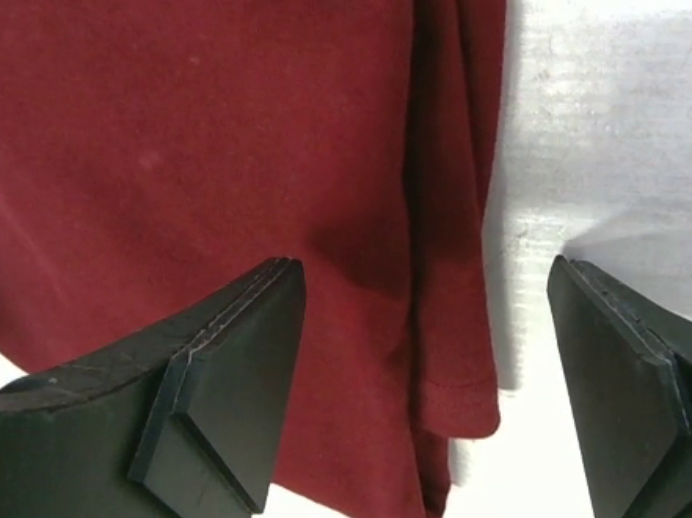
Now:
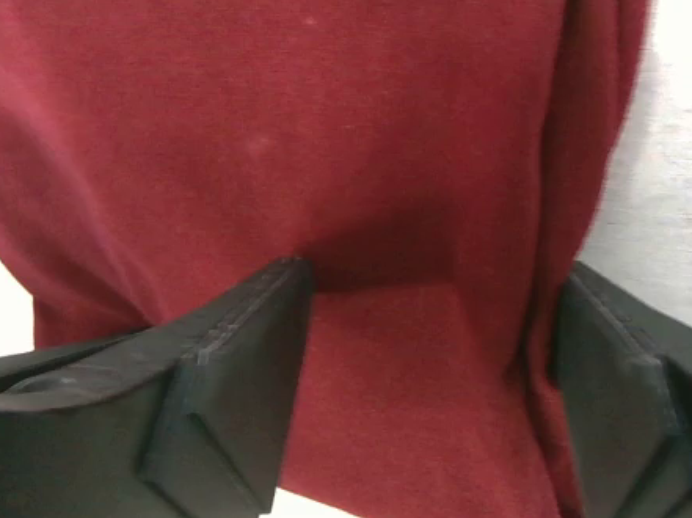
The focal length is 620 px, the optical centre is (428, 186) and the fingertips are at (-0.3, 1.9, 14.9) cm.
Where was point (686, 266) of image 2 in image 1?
[638, 241]
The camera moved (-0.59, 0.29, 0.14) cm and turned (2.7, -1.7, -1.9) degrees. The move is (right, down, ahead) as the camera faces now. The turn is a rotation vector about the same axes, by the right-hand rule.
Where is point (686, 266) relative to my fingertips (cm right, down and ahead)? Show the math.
Match in image 1: (638, 241)
Lens distortion: small
Without the rotation = (638, 241) rotated by (-2.7, 1.7, 1.9) degrees = (657, 279)
Shift in x = 657 - 686 = -29 px
Pixels from centre = 657 - 428 = 229 px
Depth = (focal length · move right - pixels from centre · move ahead) / shift = (620 · (-0.59) - 229 · 0.14) / (-29) = (-365.8 - 32.06) / (-29) = -397.86 / (-29) = 13.7 cm
Right of the camera = (x - centre x) · depth / focal length = (686 - 428) · 13.7 / 620 = 5.7 cm
Down from the camera = (y - centre y) · depth / focal length = (266 - 186) · 13.7 / 620 = 1.8 cm
Offset = (right, down, depth) - fingertips = (5.7, 1.8, 13.7) - (-0.3, 1.9, 14.9) = (6.0, -0.1, -1.2) cm
Between the fingers? no
